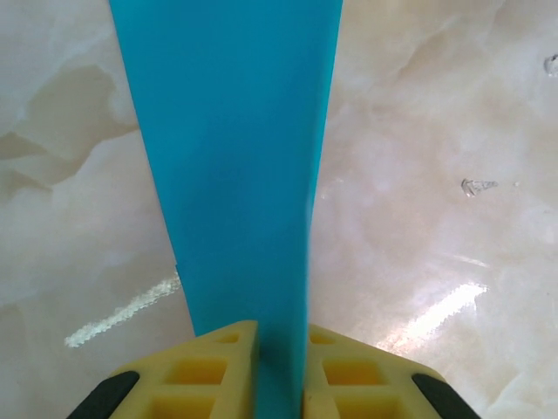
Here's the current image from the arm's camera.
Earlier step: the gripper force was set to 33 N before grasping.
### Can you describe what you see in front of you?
My two yellow fingers are at the bottom of the view, with a flat blue piece of material running from between them up to the top. Behind it is a glossy, pale surface with marble-like patterns, a few bright reflections and some small marks.

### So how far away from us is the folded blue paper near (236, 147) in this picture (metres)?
approximately 0.102 m

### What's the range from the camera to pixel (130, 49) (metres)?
approximately 0.101 m

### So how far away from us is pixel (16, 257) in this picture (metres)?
approximately 0.095 m

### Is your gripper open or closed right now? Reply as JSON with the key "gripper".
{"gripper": "closed"}

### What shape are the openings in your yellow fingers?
Roughly rectangular

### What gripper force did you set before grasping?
33 N

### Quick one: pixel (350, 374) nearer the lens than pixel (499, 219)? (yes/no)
yes

